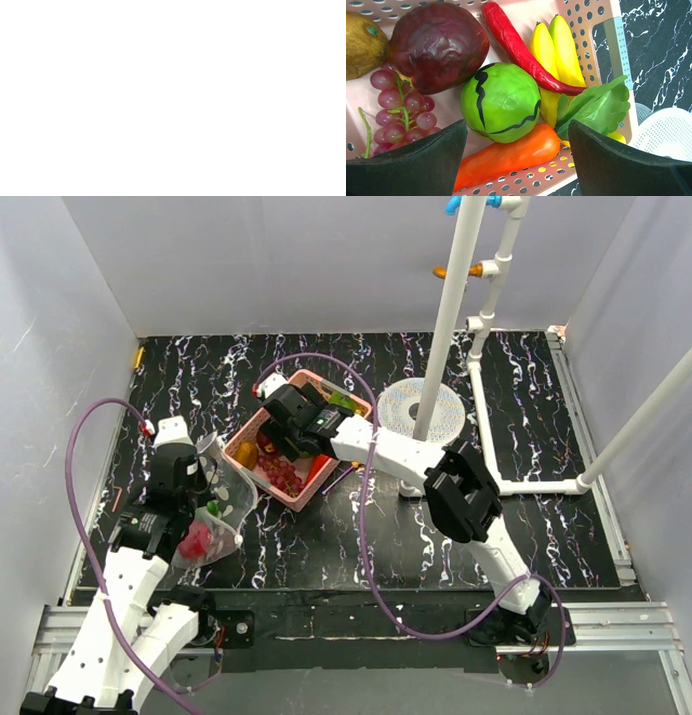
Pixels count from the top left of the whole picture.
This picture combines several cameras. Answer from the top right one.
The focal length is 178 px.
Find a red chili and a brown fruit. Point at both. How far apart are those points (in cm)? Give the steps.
Red chili: pixel (517, 45), depth ≈ 18.7 cm
Brown fruit: pixel (360, 45), depth ≈ 12.9 cm
Offset across the image ≈ 11.7 cm
Depth offset = 18.7 − 12.9 = 5.8 cm
Distance = √(offset across the image² + depth offset²) = √(11.7² + 5.8²) = 13.1 cm
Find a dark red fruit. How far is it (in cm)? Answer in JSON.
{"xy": [438, 45], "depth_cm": 13.2}
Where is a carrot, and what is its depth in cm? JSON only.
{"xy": [509, 157], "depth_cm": 18.8}
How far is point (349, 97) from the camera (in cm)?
17.5
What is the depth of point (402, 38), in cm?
12.9
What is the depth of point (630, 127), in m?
0.201
